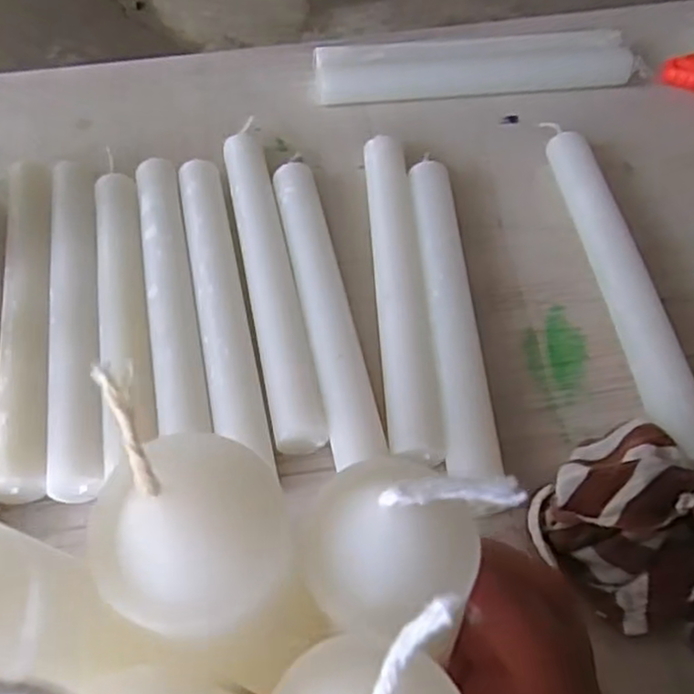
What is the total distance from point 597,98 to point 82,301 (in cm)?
41.6

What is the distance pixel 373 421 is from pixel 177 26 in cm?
180.3

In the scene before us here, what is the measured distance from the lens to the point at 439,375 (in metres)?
0.396

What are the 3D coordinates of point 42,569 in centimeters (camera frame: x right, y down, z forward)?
(-3.9, 2.9, 9.0)

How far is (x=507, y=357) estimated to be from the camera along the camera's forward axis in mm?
424

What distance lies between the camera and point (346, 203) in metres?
0.494

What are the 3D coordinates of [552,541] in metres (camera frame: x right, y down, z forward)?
(0.101, 0.095, 0.346)

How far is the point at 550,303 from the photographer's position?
0.451 metres

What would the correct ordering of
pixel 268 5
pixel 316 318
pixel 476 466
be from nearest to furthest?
pixel 476 466 → pixel 316 318 → pixel 268 5

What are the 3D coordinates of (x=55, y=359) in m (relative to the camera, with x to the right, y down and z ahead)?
(-0.167, 0.007, 0.403)

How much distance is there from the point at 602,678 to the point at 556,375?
0.548 ft

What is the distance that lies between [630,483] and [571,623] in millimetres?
192

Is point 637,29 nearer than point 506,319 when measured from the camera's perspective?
No

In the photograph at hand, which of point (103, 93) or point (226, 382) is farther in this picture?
point (103, 93)

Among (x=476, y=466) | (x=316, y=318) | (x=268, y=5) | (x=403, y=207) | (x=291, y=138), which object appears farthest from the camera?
(x=268, y=5)

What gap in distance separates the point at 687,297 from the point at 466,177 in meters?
0.174

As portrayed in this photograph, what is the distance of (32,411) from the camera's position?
383 millimetres

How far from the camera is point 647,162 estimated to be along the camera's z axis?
52.7 cm

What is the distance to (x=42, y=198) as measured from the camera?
0.480 meters

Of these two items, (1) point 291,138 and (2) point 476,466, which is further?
(1) point 291,138

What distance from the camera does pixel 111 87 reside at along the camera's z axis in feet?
1.922

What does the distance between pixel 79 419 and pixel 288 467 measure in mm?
115

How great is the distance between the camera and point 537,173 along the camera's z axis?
52.7 cm
